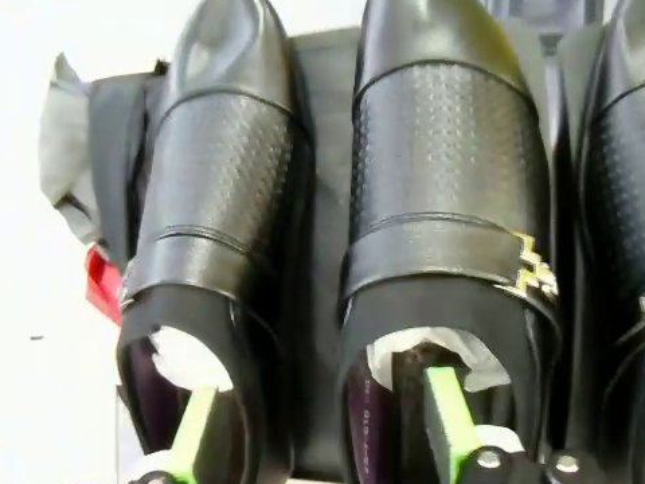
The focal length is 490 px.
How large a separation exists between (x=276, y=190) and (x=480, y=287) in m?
0.103

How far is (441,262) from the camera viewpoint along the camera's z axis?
5.76 inches

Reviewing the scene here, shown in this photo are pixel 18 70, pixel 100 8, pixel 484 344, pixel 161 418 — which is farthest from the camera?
pixel 18 70

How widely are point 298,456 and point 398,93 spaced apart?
207mm

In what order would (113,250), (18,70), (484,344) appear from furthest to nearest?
(18,70) → (113,250) → (484,344)

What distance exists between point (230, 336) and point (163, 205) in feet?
0.220

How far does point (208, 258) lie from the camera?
0.184m

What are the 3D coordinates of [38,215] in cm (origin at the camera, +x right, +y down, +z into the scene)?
(-111.5, -11.3, 170.0)

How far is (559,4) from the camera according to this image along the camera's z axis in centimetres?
104.3

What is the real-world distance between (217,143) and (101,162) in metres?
0.532

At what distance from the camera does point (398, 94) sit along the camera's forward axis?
0.180m

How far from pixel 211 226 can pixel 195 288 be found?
27mm

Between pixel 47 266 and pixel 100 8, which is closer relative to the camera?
pixel 47 266

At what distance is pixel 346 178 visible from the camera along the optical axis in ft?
0.826

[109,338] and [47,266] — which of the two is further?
[47,266]

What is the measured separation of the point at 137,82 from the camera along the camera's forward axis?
0.633m

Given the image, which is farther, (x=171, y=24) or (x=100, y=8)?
(x=100, y=8)

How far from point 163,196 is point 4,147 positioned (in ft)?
7.160

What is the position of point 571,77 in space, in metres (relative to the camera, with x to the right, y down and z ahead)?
(0.122, -0.082, 0.211)

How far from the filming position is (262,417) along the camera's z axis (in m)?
0.189

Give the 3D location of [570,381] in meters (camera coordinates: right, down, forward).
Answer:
(0.127, 0.070, 0.221)

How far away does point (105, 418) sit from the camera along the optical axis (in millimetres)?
1448

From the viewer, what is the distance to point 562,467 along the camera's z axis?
0.298ft
